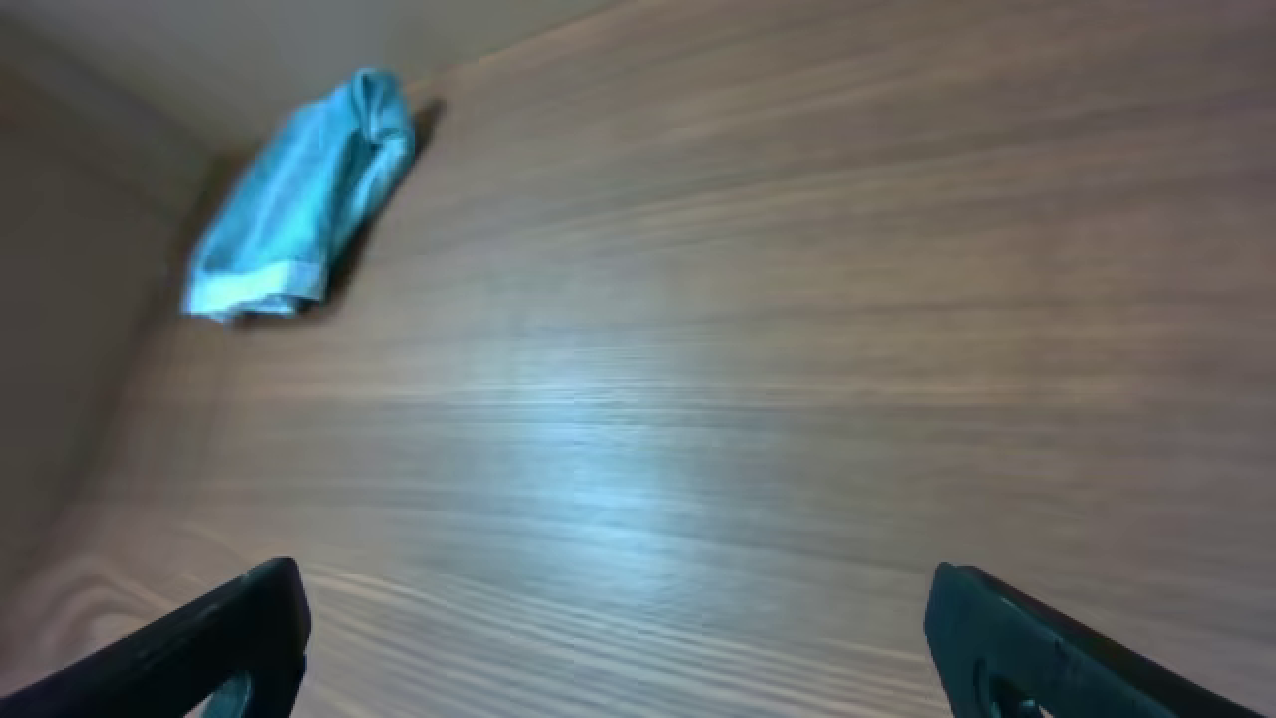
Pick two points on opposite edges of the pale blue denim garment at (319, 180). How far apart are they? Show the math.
Physical size ≈ 29.7 cm
Opposite edges: (227, 320), (391, 74)
Apparent size = √((391 − 227)² + (320 − 74)²) = 296 px
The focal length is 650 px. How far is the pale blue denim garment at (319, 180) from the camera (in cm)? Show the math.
Distance = focal length × physical size / apparent size = 650 × 29.7 / 296 = 65.2 cm
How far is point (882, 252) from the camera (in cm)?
36.9
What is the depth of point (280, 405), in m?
0.599
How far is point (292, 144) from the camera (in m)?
0.694
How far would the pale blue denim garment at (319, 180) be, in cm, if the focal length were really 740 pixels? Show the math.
Distance = focal length × physical size / apparent size = 740 × 29.7 / 296 = 74.2 cm
